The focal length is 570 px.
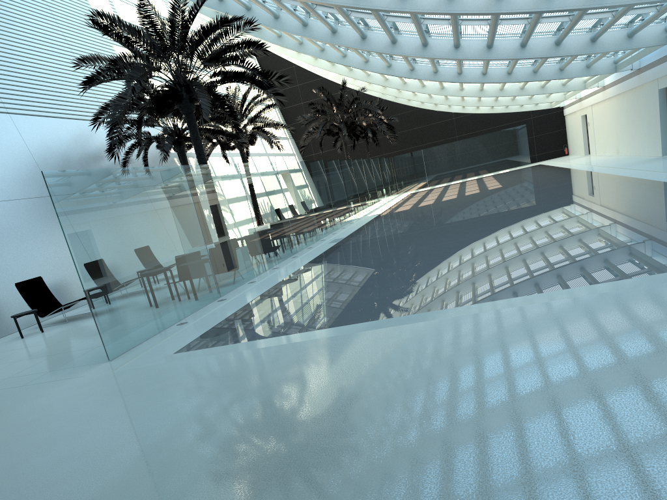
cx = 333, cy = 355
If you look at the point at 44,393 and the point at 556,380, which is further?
the point at 44,393

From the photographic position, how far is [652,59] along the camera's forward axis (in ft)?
65.0

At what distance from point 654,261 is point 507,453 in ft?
15.7

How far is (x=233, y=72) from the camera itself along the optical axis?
1432 cm

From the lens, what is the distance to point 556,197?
621 inches

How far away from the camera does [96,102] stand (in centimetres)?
2072

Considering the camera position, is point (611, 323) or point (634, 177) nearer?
point (611, 323)

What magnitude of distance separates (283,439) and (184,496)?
814 mm

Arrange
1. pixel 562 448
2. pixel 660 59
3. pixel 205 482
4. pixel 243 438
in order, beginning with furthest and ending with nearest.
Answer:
pixel 660 59, pixel 243 438, pixel 205 482, pixel 562 448

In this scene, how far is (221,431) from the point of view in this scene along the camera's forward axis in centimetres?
451

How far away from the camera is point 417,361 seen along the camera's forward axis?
16.6 feet

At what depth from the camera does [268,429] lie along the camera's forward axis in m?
4.34

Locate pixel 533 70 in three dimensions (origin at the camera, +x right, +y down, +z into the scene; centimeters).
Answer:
(772, -1099, 2189)

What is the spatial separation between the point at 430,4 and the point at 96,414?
35.1 feet

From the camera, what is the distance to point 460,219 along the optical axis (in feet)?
52.8

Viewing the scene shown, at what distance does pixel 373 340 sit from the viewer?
6.04 meters

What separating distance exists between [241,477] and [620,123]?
27809mm

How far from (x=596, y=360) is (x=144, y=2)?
1269 centimetres

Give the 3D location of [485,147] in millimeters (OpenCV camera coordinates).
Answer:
(10509, -14390, 39237)

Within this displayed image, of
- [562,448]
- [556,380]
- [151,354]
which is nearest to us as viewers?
[562,448]

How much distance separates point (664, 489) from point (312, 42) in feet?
76.0

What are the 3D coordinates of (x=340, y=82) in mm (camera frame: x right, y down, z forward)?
(489, -19560, 40628)

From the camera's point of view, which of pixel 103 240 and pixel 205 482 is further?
pixel 103 240
